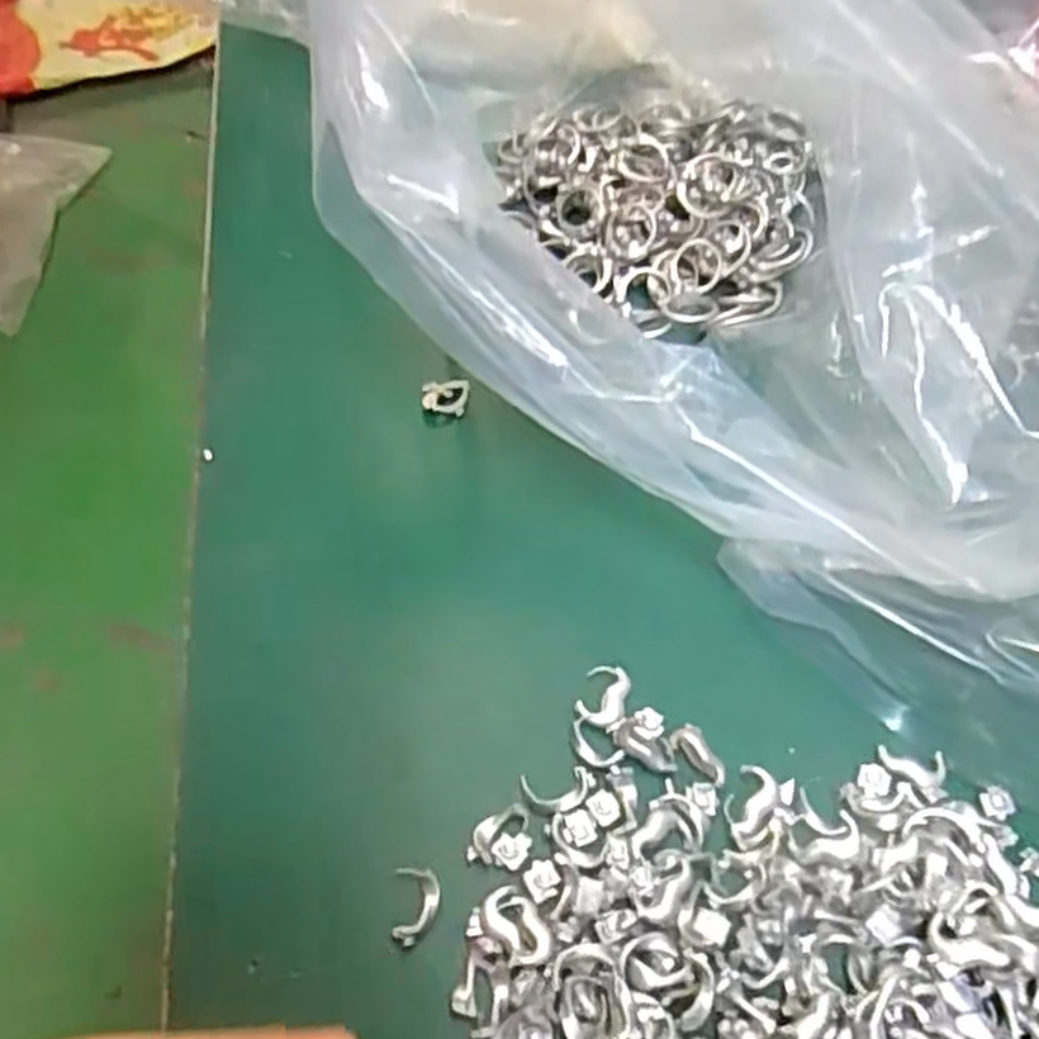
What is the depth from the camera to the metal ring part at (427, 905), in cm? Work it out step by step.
Edge pixels: (412, 867), (406, 950)
Physical size parallel to the image plane ≈ 2.2 cm
Apparent size = √((412 - 406)² + (950 - 867)²) = 83 px
Focal length ≈ 970 px
Distance = focal length · physical size / apparent size = 970 · 2.2 / 83 = 25.7 cm
